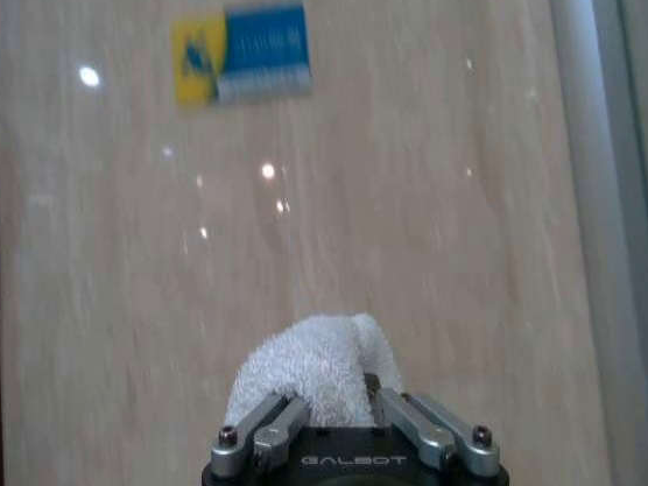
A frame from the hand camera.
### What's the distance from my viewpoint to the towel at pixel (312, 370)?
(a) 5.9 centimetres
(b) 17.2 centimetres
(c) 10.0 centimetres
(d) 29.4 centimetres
b

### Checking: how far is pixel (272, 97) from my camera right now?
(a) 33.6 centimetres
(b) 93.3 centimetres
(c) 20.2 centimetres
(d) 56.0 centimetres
a

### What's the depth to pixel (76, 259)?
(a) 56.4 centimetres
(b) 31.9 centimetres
b

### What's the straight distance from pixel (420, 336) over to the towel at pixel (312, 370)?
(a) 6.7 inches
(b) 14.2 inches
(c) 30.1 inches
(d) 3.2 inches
a

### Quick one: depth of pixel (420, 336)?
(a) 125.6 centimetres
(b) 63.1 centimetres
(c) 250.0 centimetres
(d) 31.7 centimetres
d

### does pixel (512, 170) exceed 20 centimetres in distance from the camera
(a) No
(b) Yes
b

